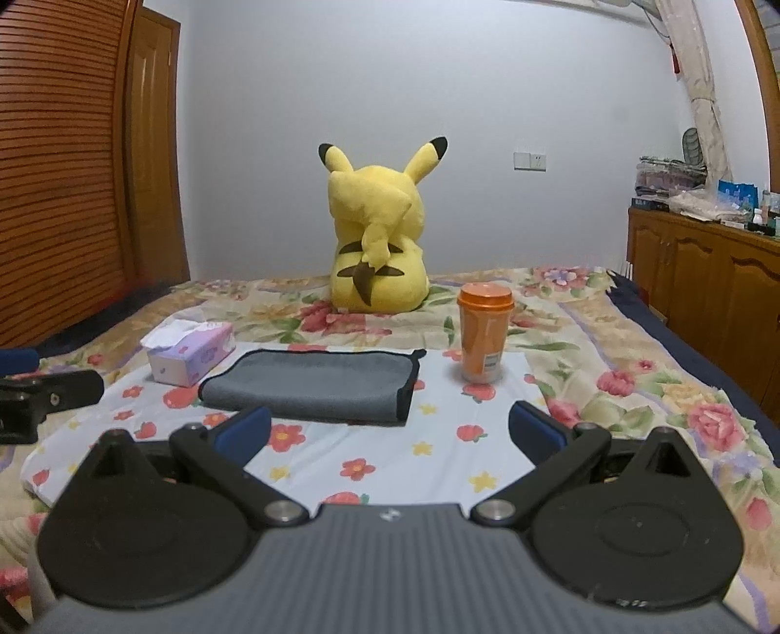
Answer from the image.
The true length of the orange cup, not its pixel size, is 14.5 centimetres.
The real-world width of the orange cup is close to 6.5 centimetres.
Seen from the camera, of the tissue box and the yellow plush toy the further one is the yellow plush toy.
